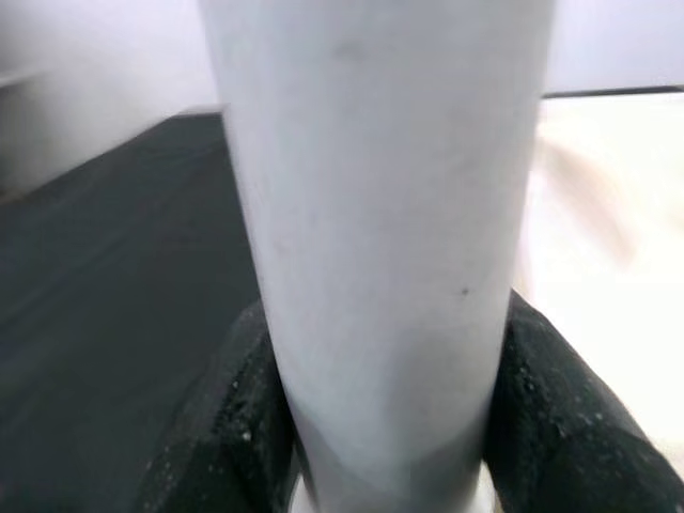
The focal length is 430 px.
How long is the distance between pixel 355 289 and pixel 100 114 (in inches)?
37.87

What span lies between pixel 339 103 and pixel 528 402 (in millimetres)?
48

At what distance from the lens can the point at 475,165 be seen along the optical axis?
0.05 meters

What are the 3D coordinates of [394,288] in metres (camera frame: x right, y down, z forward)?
(0.006, 0.004, 0.051)

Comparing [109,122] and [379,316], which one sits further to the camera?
[109,122]

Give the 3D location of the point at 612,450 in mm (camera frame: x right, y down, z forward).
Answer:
(34, 25, 55)

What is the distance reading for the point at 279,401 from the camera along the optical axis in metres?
0.07

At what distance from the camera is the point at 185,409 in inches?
2.47

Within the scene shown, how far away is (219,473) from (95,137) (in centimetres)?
97.6

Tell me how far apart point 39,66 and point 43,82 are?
0.03 metres

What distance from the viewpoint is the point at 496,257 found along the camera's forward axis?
0.05 meters

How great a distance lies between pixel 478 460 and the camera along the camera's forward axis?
72 mm

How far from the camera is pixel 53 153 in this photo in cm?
88.4

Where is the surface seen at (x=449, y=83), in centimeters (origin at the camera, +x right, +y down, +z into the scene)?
(1.2, -1.9, 4.8)

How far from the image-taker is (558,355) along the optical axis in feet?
0.20

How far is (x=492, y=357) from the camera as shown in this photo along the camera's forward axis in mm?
61

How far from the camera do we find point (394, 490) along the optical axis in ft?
0.21

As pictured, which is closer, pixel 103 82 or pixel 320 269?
pixel 320 269

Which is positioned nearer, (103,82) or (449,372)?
(449,372)
